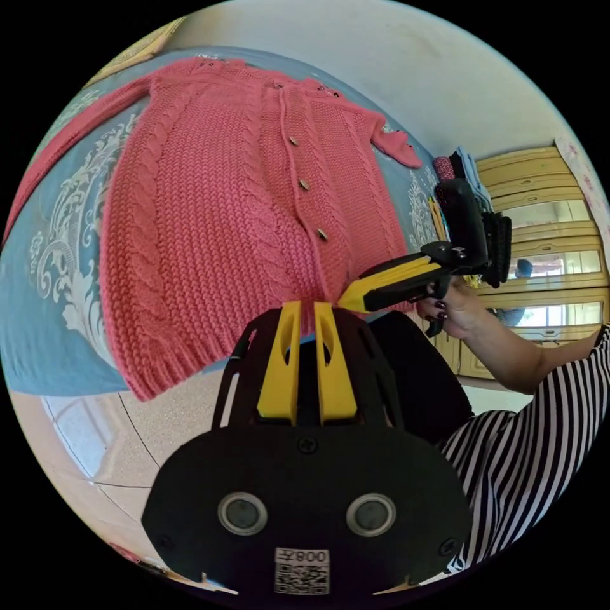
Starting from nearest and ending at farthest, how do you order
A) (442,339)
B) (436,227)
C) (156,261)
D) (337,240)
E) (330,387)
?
(330,387)
(156,261)
(337,240)
(436,227)
(442,339)

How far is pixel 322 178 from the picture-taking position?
0.209m

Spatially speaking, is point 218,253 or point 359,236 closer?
point 218,253

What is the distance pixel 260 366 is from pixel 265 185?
0.193 meters

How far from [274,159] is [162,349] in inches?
9.45

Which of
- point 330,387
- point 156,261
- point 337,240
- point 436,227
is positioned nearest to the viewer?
point 330,387

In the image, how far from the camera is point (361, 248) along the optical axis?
24.5 centimetres

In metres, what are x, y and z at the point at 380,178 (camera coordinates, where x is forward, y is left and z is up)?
(0.279, -0.146, 0.262)

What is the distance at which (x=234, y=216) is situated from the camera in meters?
0.153

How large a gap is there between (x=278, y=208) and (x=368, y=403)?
196 mm

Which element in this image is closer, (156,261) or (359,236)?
(156,261)

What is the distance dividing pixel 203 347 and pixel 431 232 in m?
0.667

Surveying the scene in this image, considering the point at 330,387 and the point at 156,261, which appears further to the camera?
the point at 156,261

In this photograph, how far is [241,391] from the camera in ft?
0.224

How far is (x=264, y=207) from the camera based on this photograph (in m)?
0.169

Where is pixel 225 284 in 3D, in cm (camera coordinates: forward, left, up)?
(15.0, 7.3, 2.4)

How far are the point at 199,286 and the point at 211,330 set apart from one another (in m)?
0.040

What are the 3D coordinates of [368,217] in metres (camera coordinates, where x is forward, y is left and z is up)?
(0.253, -0.099, 0.149)

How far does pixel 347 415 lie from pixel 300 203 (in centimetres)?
21.7

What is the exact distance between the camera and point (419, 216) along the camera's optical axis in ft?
1.422

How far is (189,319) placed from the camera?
0.131 meters

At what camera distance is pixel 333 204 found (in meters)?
0.219

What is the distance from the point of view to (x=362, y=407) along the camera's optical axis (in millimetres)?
62
